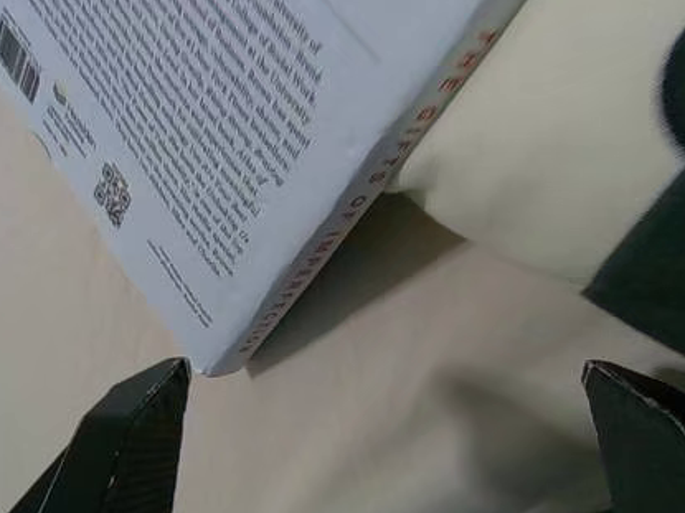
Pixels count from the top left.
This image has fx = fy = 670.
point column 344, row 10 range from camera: 128 mm.
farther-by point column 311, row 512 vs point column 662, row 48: 69 mm.
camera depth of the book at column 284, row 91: 141 mm.
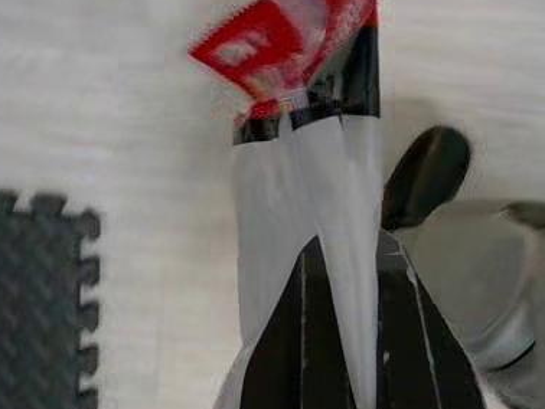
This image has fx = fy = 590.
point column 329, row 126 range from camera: 81 mm.
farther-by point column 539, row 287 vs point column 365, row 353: 170 mm.
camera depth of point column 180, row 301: 641 mm.
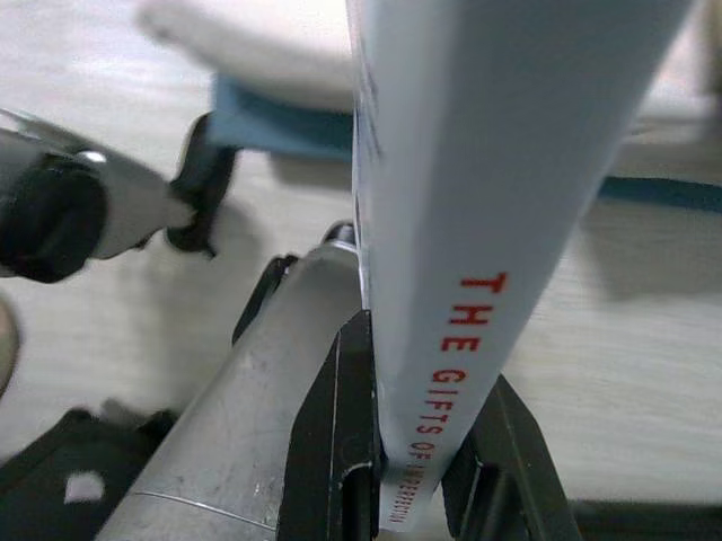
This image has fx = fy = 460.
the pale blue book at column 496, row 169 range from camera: 43 mm.
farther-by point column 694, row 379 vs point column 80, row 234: 345 mm.
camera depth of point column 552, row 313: 666 mm.
